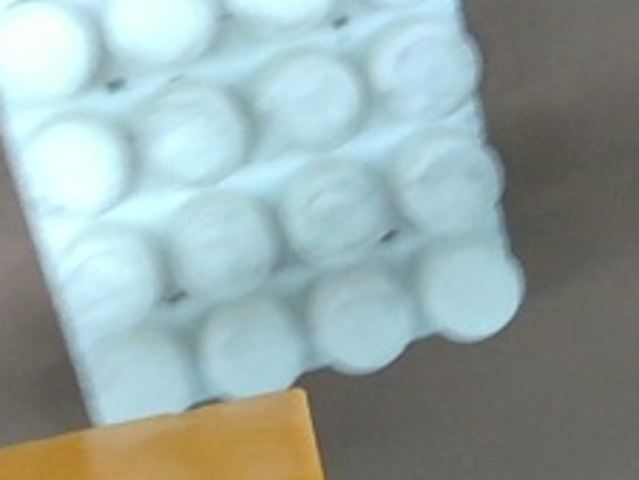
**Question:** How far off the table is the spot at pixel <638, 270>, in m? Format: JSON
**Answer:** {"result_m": 0.000}

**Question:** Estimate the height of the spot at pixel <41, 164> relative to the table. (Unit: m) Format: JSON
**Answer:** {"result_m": 0.019}

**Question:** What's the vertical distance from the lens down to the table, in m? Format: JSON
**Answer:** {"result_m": 0.298}

